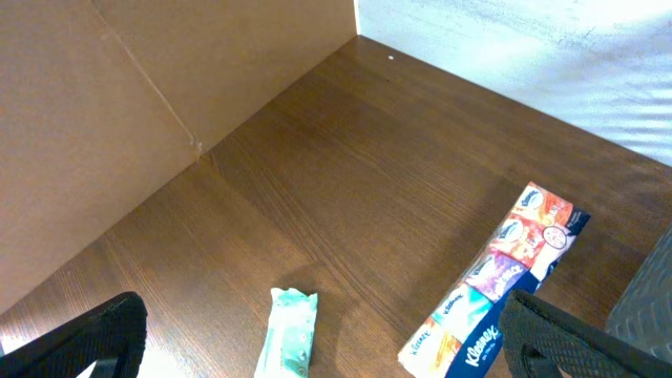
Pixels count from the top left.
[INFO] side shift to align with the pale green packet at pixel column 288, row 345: Left by 54 mm
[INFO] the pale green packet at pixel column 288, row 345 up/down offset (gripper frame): Down by 253 mm
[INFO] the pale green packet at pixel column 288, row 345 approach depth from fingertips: 194 mm
